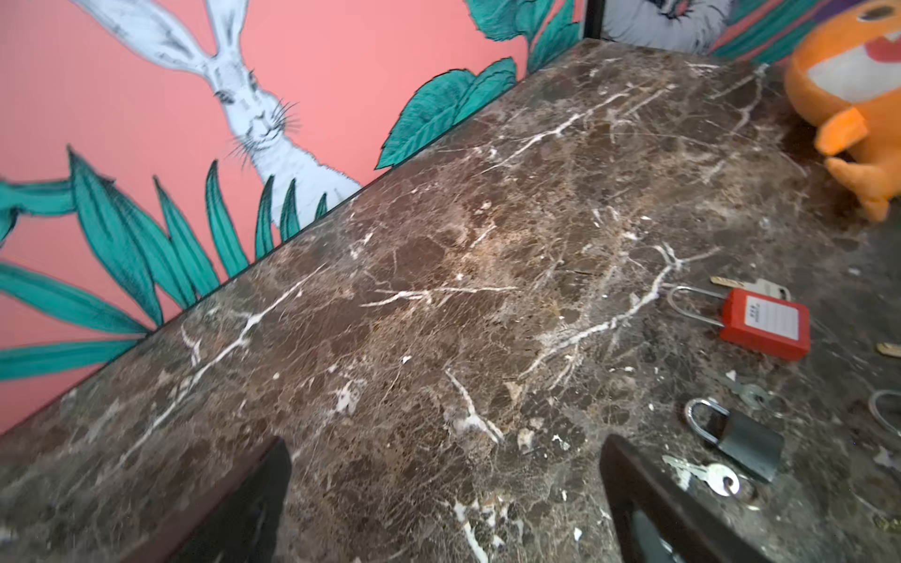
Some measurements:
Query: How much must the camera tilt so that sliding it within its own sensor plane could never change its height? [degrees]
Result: 38 degrees
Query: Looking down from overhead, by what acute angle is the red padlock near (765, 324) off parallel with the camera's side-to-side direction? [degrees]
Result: 26 degrees
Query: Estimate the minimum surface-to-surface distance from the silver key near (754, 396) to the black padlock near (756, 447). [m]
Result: 0.017 m
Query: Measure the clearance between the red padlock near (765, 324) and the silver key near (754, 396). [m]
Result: 0.024 m
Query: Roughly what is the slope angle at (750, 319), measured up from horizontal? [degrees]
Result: 2 degrees
